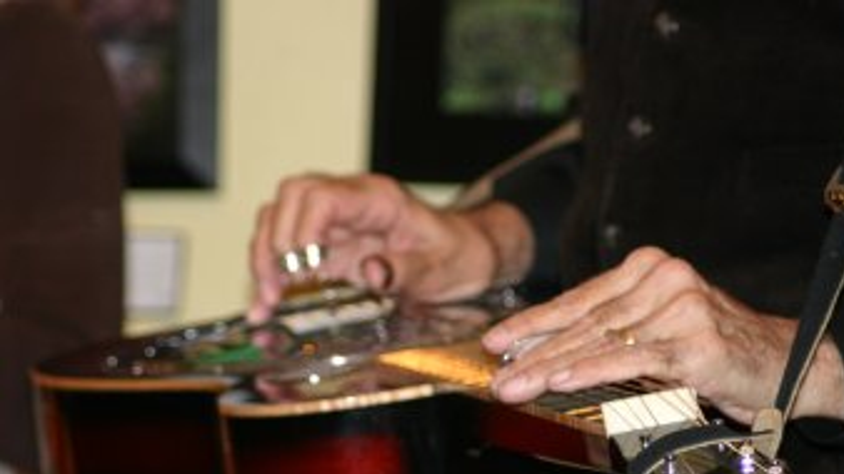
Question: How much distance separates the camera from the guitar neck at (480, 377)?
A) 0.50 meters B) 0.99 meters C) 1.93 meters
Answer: C)

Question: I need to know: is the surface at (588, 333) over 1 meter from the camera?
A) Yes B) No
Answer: A)

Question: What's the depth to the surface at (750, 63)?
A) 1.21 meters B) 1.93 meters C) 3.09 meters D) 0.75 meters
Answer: B)

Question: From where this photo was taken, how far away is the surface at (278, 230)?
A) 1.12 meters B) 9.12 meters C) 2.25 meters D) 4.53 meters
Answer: C)

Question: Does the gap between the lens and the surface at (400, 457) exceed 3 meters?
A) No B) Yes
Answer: A)

